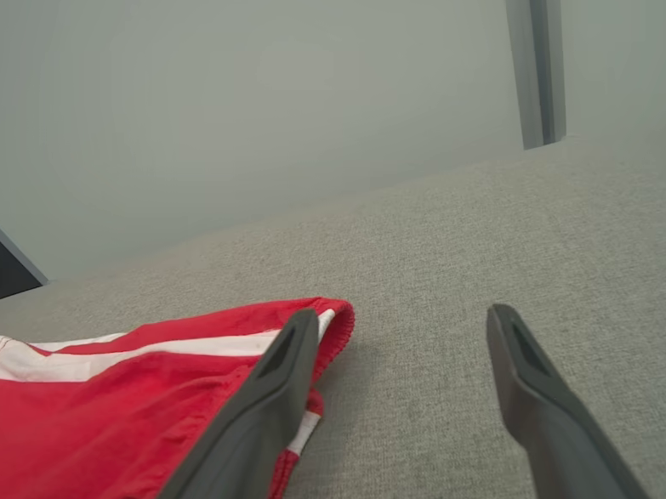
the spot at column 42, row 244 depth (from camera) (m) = 0.856
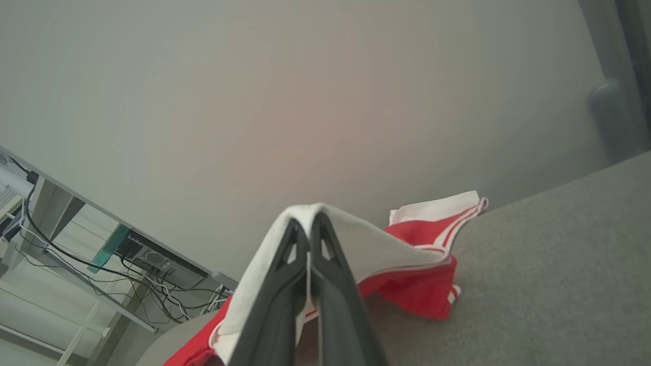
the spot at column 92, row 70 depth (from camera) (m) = 0.463
